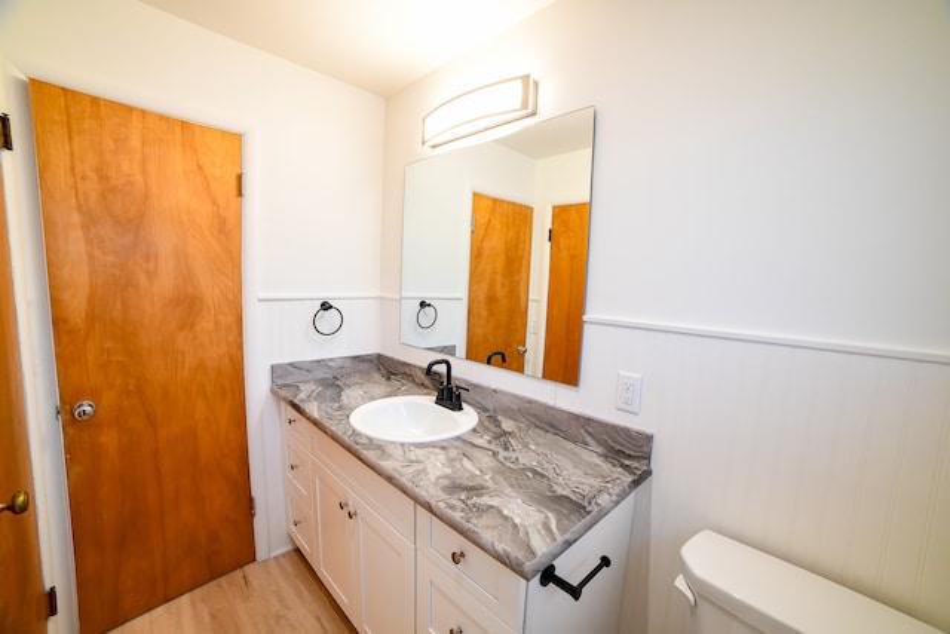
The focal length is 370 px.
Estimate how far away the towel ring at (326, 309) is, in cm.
191.3
